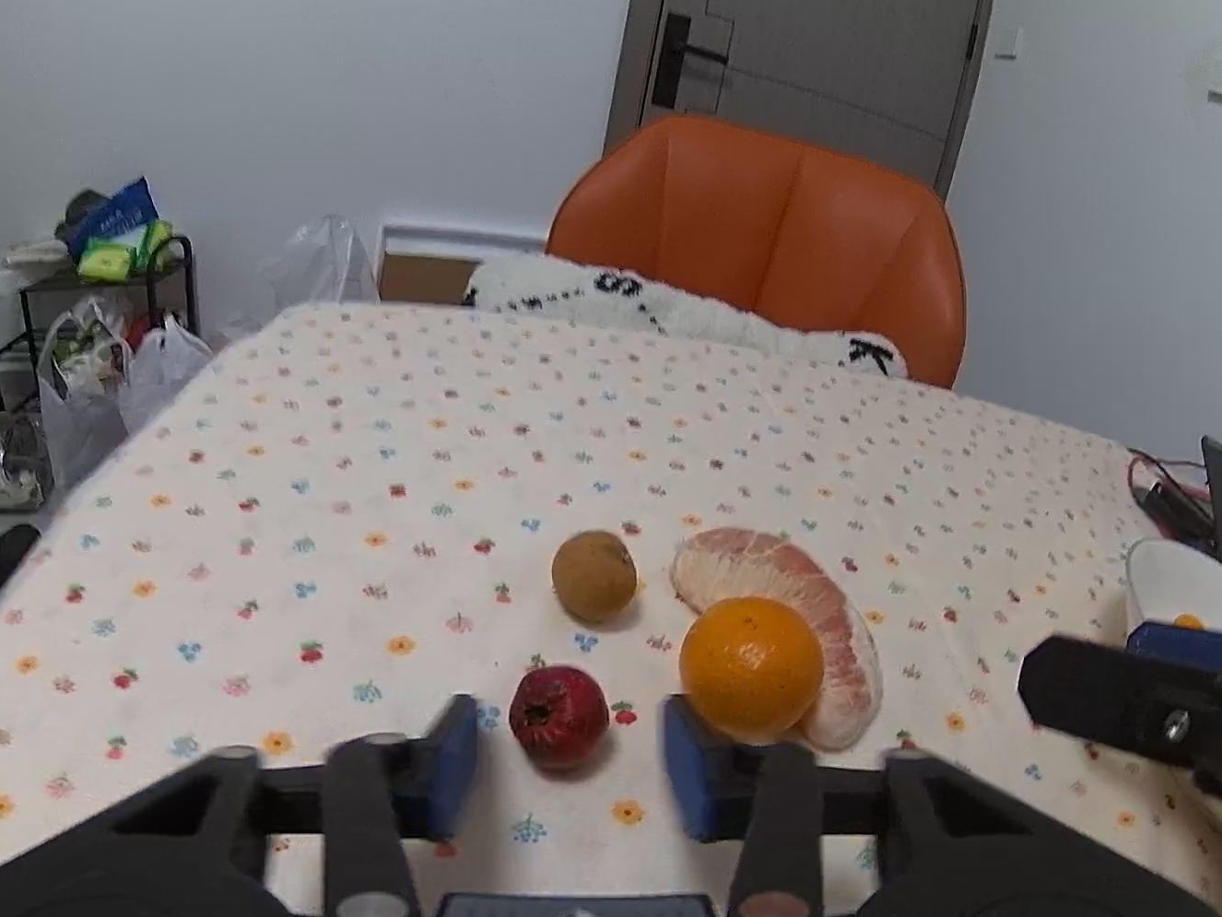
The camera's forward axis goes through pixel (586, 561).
Q1. Report x, y, z in metres for the brown kiwi, relative to the camera, with axes x forward, y left, z up.
A1. (0.202, -0.005, -0.008)

